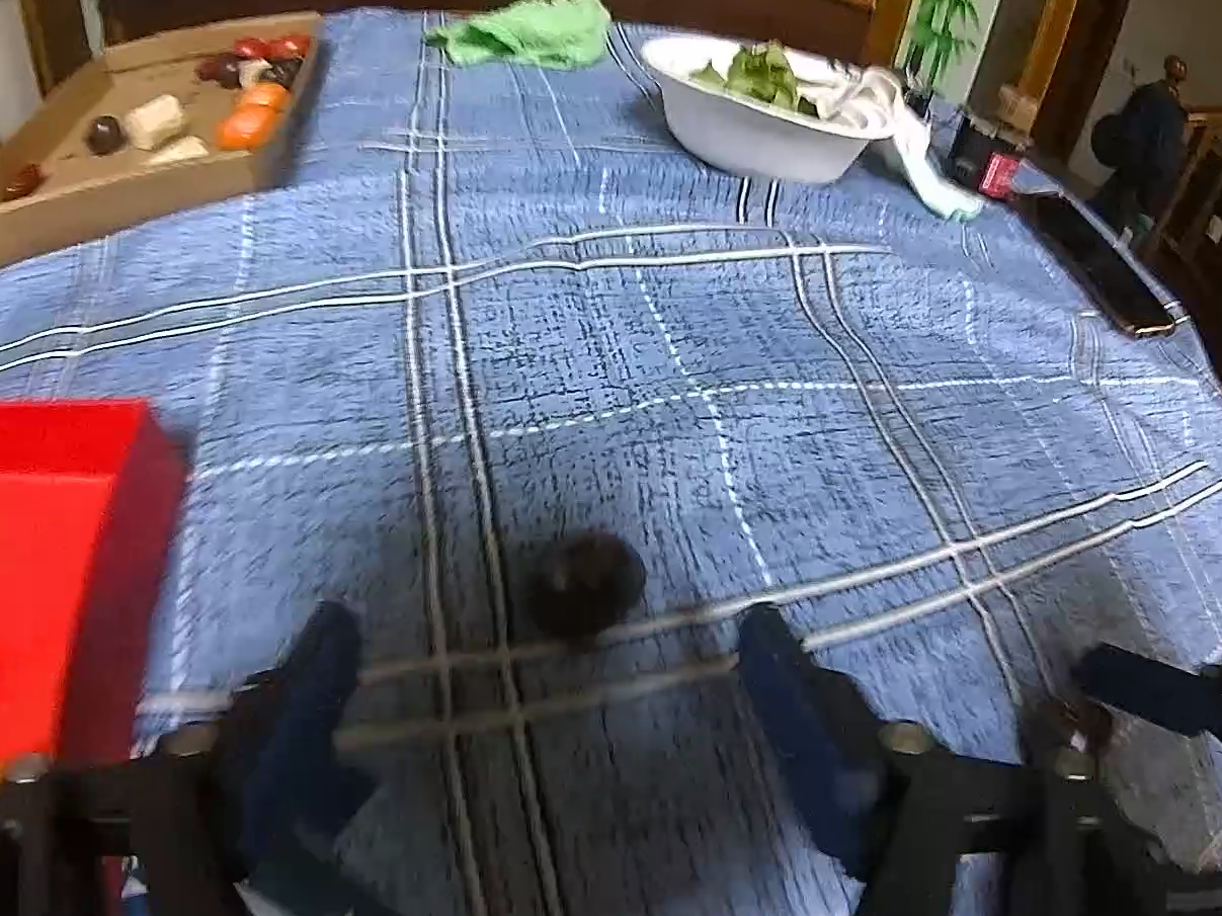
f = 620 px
**Question:** What gripper opening do I need for the dark round fruit @ (587, 578)?
[A] 0.5 cm [B] 0.9 cm [C] 1.5 cm [D] 2.8 cm
**Answer:** D

**Question:** What distance is there between the red tray @ (35, 514) and the dark round fruit @ (587, 578)?
[A] 57.0 cm [B] 30.9 cm [C] 16.8 cm
**Answer:** C

**Question:** From the camera's point of view, is the red tray @ (35, 514) or the cardboard tray @ (86, 199) farther away?
[A] the cardboard tray [B] the red tray
**Answer:** A

